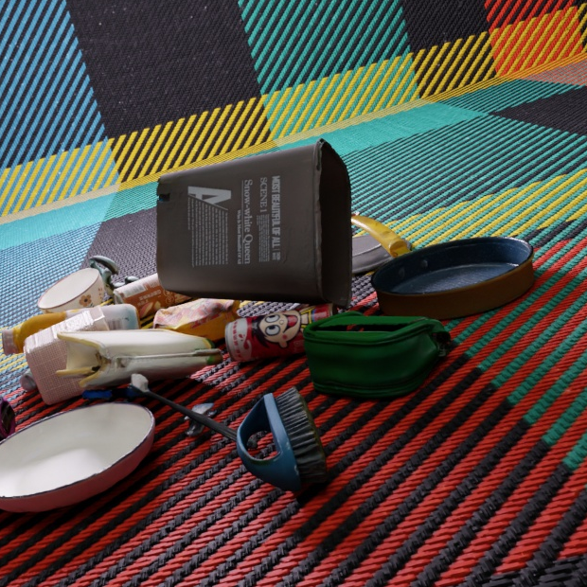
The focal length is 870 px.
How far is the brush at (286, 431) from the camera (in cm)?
77.5
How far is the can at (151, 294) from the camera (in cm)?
137.1
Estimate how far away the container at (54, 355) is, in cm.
112.6
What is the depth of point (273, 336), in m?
1.010
